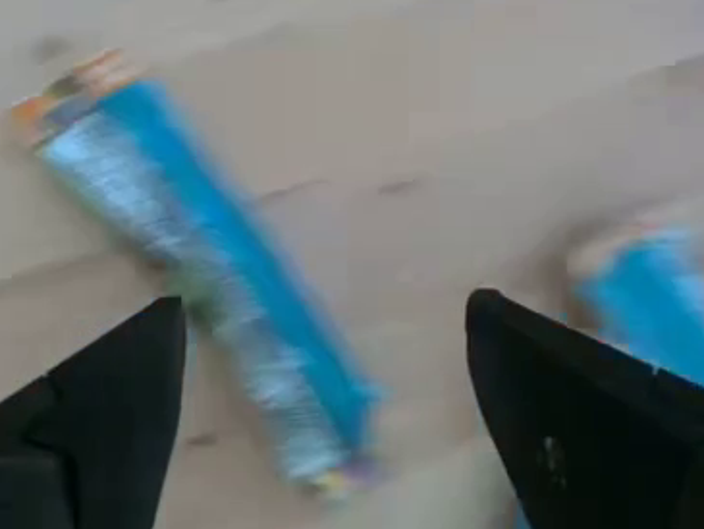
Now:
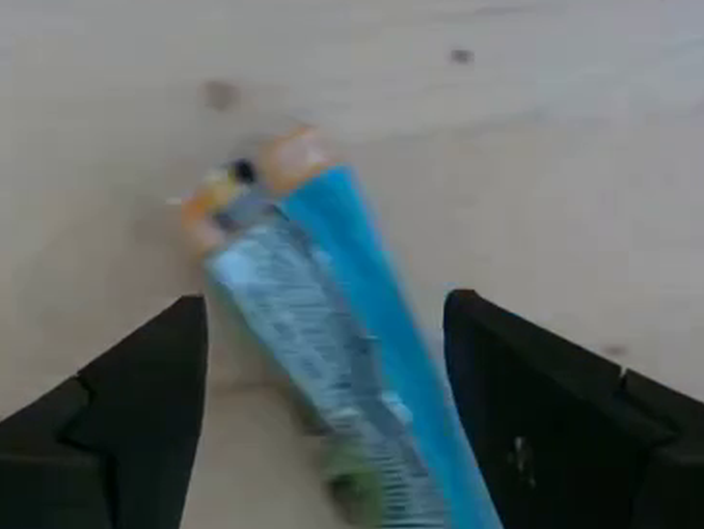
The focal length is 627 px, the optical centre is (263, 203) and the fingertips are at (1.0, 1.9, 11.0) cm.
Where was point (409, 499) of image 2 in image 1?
[238, 300]
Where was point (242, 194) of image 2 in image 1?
[67, 99]
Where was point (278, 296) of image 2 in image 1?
[98, 165]
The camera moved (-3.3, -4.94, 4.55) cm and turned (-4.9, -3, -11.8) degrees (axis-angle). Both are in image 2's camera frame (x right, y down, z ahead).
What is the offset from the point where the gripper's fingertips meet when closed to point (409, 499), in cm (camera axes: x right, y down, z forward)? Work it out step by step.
Match in image 1: (238, 300)
Lens distortion: small
With the camera's turn undone = (238, 300) rotated by (4.9, 3, 11.8) degrees = (257, 242)
Parallax in y = 242 - 499 = -257 px
Pixels from centre = 242 - 203 = 39 px
Depth = (focal length * move down - pixels from centre * move ahead) / parallax = (627 * (-4.94) - 39 * 4.55) / (-257) = (-3097.38 - 177.45) / (-257) = -3274.83 / (-257) = 12.7 cm
Right of the camera = (x - centre x) * depth / focal length = (409 - 263) * 12.7 / 627 = 3.0 cm
Down from the camera = (y - centre y) * depth / focal length = (499 - 203) * 12.7 / 627 = 6.0 cm
Offset = (right, down, depth) - fingertips = (3.0, 6.0, 12.7) - (1.0, 1.9, 11.0) = (2.0, 4.1, 1.7) cm
Is that point where the fingertips would close? no
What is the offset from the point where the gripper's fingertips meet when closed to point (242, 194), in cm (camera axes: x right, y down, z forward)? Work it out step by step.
Match in image 1: (67, 99)
Lens distortion: small
With the camera's turn undone = (67, 99) rotated by (4.9, 3, 11.8) degrees = (130, 10)
Parallax in y = 10 - 194 = -184 px
Pixels from centre = 10 - 203 = -193 px
Depth = (focal length * move down - pixels from centre * move ahead) / parallax = (627 * (-4.94) - (-193) * 4.55) / (-184) = (-3097.38 - (-878.15)) / (-184) = -2219.23 / (-184) = 12.1 cm
Right of the camera = (x - centre x) * depth / focal length = (242 - 263) * 12.1 / 627 = -0.4 cm
Down from the camera = (y - centre y) * depth / focal length = (194 - 203) * 12.1 / 627 = -0.2 cm
Offset = (right, down, depth) - fingertips = (-0.4, -0.2, 12.1) - (1.0, 1.9, 11.0) = (-1.4, -2.1, 1.1) cm
Is that point where the fingertips would close? no
